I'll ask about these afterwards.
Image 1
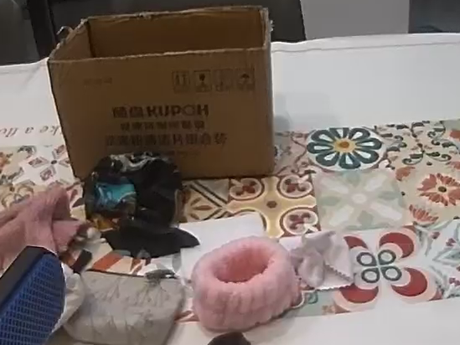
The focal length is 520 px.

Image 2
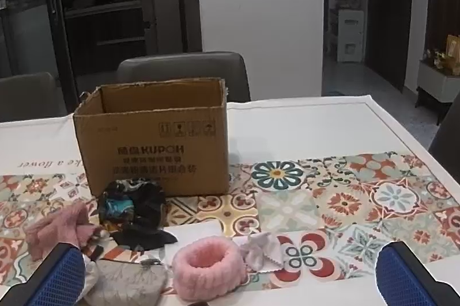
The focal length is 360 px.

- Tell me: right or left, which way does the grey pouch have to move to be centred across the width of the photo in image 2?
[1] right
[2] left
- [1]
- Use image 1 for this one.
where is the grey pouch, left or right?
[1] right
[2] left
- [2]
